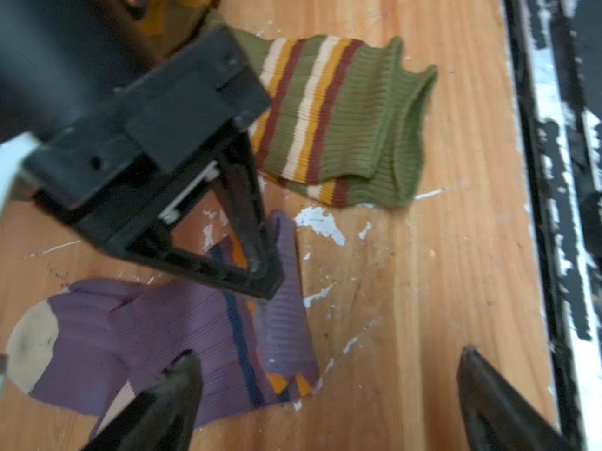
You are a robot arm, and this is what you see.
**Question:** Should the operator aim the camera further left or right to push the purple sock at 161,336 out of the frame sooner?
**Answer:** right

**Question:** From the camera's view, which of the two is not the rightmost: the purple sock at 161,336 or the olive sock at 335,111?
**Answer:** the purple sock

